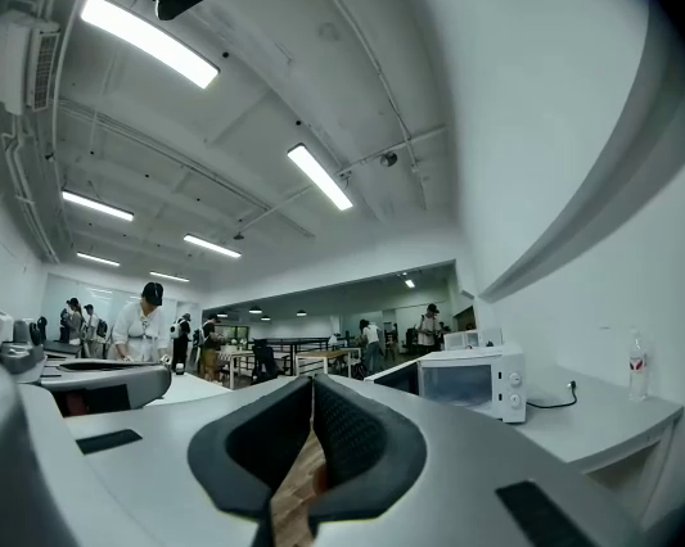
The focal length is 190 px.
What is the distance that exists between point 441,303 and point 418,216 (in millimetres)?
2463

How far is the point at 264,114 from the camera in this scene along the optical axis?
5.536 feet

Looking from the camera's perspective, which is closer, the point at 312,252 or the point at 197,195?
the point at 197,195

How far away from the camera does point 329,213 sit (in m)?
3.586

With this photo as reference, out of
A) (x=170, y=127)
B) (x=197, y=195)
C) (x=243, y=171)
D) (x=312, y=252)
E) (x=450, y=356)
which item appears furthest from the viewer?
(x=312, y=252)

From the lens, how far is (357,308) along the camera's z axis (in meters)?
5.362

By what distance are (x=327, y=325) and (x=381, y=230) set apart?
9.215 feet

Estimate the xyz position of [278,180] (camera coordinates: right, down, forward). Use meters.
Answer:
(-0.954, -1.442, 2.713)

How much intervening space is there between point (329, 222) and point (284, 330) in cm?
356.0

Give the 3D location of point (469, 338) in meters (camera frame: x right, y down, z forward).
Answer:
(1.731, 0.854, 2.371)

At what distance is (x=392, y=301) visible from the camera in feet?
16.865

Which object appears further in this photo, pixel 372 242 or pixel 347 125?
pixel 372 242

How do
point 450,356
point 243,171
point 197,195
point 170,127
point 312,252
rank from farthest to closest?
point 312,252
point 197,195
point 243,171
point 170,127
point 450,356

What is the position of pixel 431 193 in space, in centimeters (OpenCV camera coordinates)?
(141.1, -124.9, 286.7)

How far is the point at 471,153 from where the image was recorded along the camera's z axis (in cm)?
139.9

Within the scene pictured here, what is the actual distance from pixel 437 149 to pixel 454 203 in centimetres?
97.0

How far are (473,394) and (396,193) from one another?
9.793 feet

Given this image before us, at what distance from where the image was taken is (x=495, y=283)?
178.7cm

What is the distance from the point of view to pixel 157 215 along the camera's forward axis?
3.029 m

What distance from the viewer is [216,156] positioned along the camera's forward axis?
2.043m

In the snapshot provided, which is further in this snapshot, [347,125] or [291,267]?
[291,267]

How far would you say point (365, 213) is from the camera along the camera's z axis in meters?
3.619

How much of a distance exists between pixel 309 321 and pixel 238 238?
3.105 m
